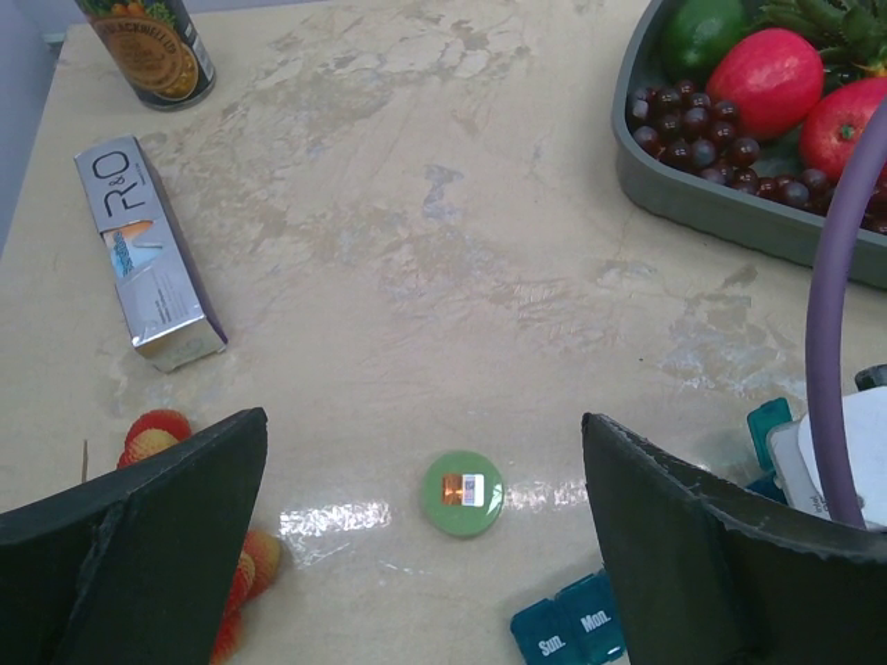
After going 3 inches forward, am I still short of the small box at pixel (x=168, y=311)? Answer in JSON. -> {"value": true}
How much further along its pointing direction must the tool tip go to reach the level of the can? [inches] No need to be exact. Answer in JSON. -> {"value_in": 15}
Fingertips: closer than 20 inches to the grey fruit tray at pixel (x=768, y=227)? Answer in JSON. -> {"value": true}
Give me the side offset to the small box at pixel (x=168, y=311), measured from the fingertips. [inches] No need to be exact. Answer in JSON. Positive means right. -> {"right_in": -7}
